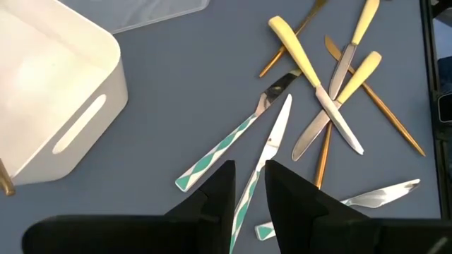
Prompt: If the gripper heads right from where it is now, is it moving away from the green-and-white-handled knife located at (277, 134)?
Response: No.

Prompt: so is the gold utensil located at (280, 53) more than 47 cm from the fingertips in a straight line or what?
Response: No.

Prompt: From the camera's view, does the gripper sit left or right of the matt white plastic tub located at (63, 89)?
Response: Right.

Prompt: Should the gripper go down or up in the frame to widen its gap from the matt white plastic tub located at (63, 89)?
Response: Down.

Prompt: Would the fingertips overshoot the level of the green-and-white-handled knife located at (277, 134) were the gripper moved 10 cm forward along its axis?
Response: No.

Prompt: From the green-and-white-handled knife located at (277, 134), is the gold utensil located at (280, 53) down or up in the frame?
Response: Up.

